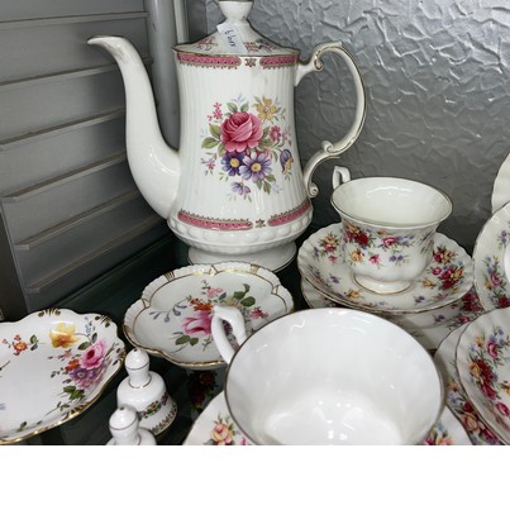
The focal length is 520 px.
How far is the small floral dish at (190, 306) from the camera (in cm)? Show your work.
Edge pixels: (126, 310), (293, 310)
True size ≈ 16.4 cm
Apparent size = 293 − 126 = 167 px
Depth = focal length × true size ÷ apparent size = 520 × 16.4 ÷ 167 = 51.1 cm
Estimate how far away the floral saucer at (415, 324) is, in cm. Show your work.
Edge pixels: (304, 299), (482, 310)
True size ≈ 18.0 cm
Apparent size = √((482 − 304)² + (310 − 299)²) = 178 px
Depth = focal length × true size ÷ apparent size = 520 × 18.0 ÷ 178 = 52.6 cm
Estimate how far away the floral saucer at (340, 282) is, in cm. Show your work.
Edge pixels: (297, 263), (473, 279)
True size ≈ 18.1 cm
Apparent size = √((473 − 297)² + (279 − 263)²) = 177 px
Depth = focal length × true size ÷ apparent size = 520 × 18.1 ÷ 177 = 53.2 cm
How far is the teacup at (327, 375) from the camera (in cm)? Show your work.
Edge pixels: (225, 380), (442, 384)
True size ≈ 16.1 cm
Apparent size = √((442 − 225)² + (384 − 380)²) = 217 px
Depth = focal length × true size ÷ apparent size = 520 × 16.1 ÷ 217 = 38.6 cm
